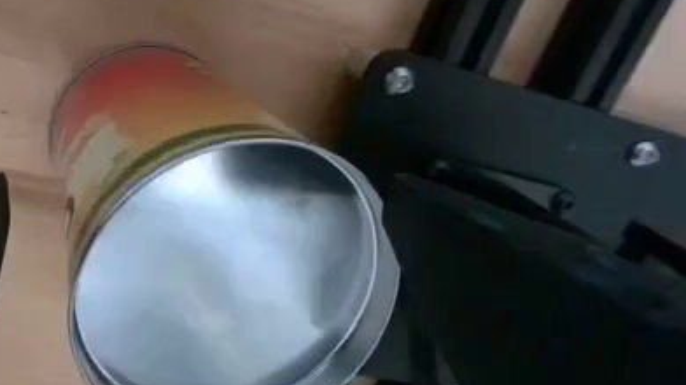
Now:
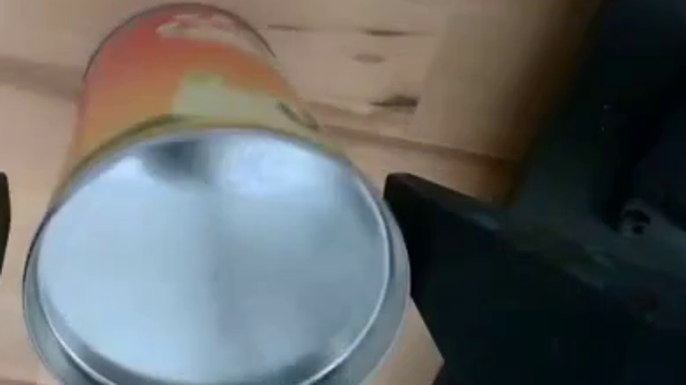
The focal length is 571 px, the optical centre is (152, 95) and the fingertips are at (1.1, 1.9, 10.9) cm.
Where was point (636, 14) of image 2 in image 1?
[370, 132]
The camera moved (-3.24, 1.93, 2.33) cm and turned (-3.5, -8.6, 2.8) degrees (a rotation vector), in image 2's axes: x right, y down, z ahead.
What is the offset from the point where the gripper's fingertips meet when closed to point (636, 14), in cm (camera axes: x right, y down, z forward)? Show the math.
Match in image 1: (370, 132)
Lens distortion: small
With the camera's turn undone = (370, 132) rotated by (3.5, 8.6, -2.8) degrees = (475, 85)
Shift in x = 475 - 636 = -161 px
Pixels from centre = 475 - 152 = 323 px
Depth = (focal length * move right - pixels from centre * move ahead) / shift = (571 * (-3.24) - 323 * 2.33) / (-161) = (-1850.04 - 752.59) / (-161) = -2602.63 / (-161) = 16.2 cm
Right of the camera: about 13.9 cm
Down from the camera: about -2.3 cm
Offset = (right, down, depth) - fingertips = (13.9, -2.3, 16.2) - (1.1, 1.9, 10.9) = (12.8, -4.2, 5.3) cm
Would closing now pinch that exact spot? no
